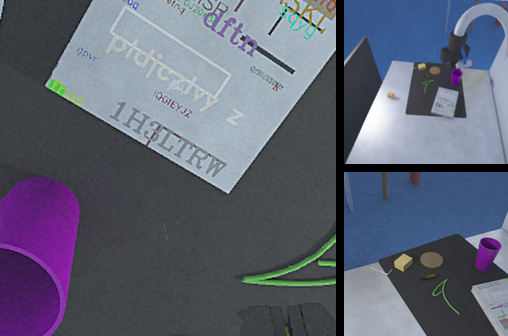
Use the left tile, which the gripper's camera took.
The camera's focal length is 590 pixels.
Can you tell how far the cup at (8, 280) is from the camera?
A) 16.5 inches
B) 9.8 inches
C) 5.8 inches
A
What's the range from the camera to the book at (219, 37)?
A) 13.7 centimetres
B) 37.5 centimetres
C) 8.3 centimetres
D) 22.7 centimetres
B
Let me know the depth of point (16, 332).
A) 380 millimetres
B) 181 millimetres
A
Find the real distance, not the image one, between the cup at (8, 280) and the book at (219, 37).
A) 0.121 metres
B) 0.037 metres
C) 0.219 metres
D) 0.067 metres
C
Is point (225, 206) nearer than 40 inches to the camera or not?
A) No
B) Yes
B
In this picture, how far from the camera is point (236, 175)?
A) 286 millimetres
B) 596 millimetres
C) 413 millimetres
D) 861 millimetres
C
